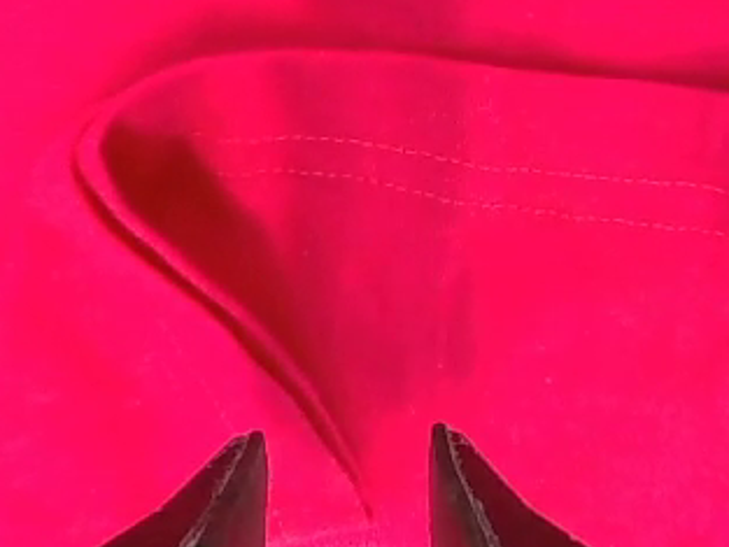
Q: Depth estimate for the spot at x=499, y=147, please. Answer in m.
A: 0.139
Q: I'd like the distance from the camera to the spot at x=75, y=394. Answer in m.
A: 0.162
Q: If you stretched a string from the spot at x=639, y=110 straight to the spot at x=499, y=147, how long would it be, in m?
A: 0.021
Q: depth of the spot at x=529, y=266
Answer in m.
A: 0.146
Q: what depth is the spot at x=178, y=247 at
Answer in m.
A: 0.148
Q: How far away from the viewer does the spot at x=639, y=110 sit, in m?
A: 0.135
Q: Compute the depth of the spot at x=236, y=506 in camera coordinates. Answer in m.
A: 0.111
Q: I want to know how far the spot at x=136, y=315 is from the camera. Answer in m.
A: 0.155
